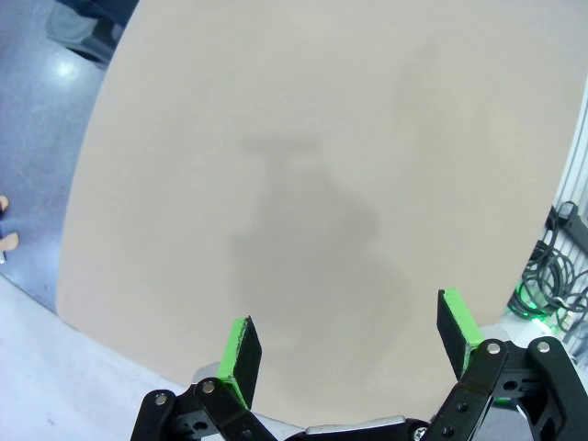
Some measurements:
Question: How much distance separates the camera from point [175, 30]?
[A] 0.756 meters [B] 0.497 meters [C] 0.327 meters
Answer: C

Question: Which is at less depth: point [384, 24] or point [333, 384]?
[A] point [384, 24] [B] point [333, 384]
Answer: A

Question: How far is point [70, 23] from where the picture was taken?
[A] 0.751 meters [B] 0.365 meters
Answer: A

Question: From where this photo was taken, how far away is point [47, 342]?
[A] 1.455 meters [B] 3.032 meters
Answer: A

Question: What's the as-the-crow-flies distance from point [384, 24] to point [70, 23]?
[A] 1.028 meters [B] 0.144 meters [C] 0.534 meters [D] 0.277 meters
Answer: A

Question: Say which is nearer to the lens: point [325, 141] or point [108, 395].
[A] point [108, 395] [B] point [325, 141]
Answer: B

Question: How long would a straight line from point [325, 141] to point [175, 30] be?
[A] 0.224 meters [B] 0.108 meters
Answer: A

